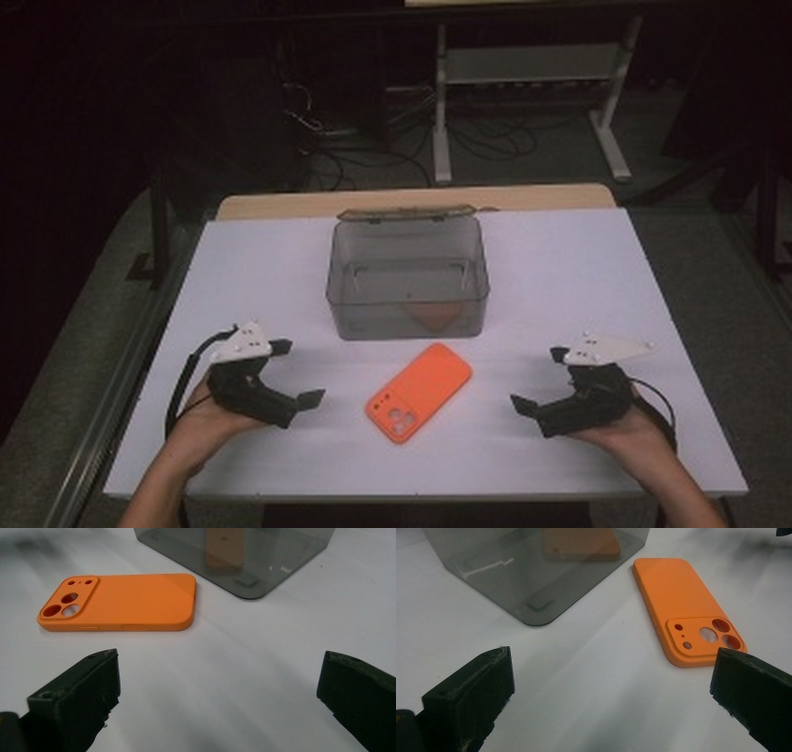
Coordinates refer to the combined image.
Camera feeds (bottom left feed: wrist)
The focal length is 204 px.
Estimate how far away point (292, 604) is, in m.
0.196
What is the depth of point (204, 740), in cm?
12.7
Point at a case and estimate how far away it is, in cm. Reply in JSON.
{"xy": [122, 602], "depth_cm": 19.8}
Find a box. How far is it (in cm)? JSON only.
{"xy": [243, 556], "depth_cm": 25.1}
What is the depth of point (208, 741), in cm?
12.7
